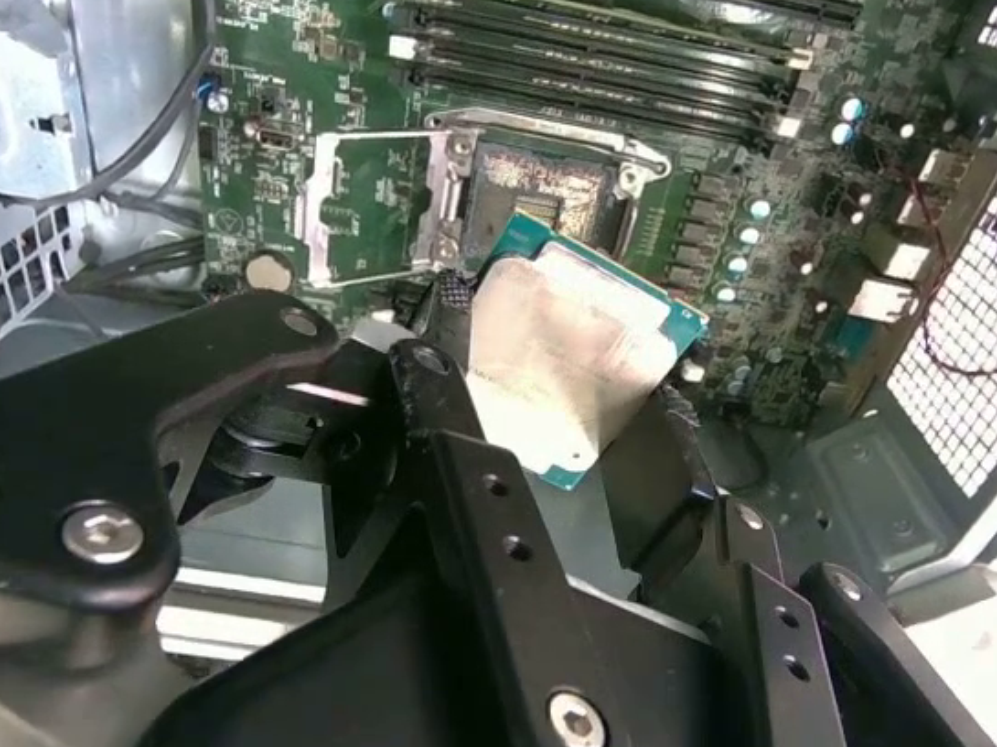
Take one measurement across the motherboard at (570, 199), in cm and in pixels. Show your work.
Actual span ≈ 29.4 cm
Opposite edges: (205, 199), (900, 199)
Span in the image = 900 - 205 = 695 px
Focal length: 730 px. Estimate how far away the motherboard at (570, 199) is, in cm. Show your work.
Depth = focal length * actual span / span in the image = 730 * 29.4 / 695 = 30.9 cm
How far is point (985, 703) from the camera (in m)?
0.268
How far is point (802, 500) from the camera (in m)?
0.315
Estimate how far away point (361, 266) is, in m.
0.330
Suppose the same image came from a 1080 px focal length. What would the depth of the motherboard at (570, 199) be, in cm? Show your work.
Depth = focal length * actual span / span in the image = 1080 * 29.4 / 695 = 45.7 cm
